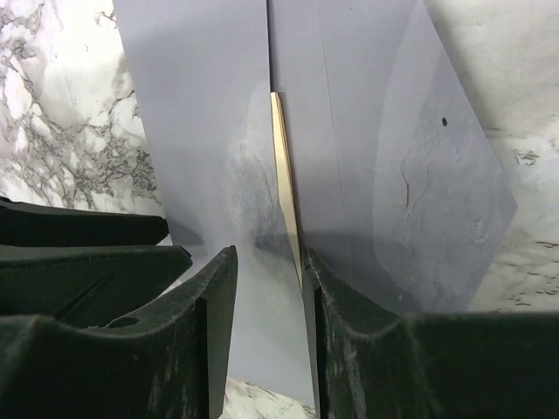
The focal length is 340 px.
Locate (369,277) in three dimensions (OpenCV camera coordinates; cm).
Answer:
(3.4, 2.6, 13.5)

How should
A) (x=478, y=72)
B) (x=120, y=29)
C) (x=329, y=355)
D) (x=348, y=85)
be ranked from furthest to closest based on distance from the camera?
(x=120, y=29), (x=348, y=85), (x=478, y=72), (x=329, y=355)

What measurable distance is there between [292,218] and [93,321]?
98 millimetres

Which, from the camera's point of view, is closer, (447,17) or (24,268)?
(447,17)

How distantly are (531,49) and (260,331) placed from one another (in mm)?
161

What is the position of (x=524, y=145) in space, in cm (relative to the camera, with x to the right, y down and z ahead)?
(6.9, -1.9, 9.6)

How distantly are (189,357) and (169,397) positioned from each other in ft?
0.041

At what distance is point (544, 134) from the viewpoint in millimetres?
93

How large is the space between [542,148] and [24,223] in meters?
0.217

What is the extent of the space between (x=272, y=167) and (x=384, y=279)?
0.066 meters

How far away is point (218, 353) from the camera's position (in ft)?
0.363

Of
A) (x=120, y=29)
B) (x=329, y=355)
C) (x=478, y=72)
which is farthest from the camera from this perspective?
(x=120, y=29)

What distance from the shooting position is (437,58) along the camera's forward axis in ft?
0.336

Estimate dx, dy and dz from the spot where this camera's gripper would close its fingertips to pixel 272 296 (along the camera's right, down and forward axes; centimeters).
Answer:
(0.1, 2.2, 2.0)

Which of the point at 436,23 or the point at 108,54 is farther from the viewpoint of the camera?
the point at 108,54

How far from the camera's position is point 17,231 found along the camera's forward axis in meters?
0.169

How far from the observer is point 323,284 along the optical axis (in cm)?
10.1

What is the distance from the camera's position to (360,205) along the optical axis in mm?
130

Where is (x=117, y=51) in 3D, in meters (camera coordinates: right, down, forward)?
(-0.094, -0.092, 0.194)

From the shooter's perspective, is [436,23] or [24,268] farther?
[24,268]

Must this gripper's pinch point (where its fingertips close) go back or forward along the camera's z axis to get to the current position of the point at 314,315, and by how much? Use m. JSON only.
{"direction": "back", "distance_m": 0.052}

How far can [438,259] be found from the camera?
0.118 metres

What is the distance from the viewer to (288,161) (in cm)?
14.4

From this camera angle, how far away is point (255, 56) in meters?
0.140

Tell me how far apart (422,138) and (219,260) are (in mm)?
83

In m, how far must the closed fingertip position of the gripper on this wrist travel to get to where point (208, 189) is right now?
0.053

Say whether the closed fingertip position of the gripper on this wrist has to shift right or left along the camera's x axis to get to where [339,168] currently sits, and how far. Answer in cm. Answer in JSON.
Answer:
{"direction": "right", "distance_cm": 2.8}
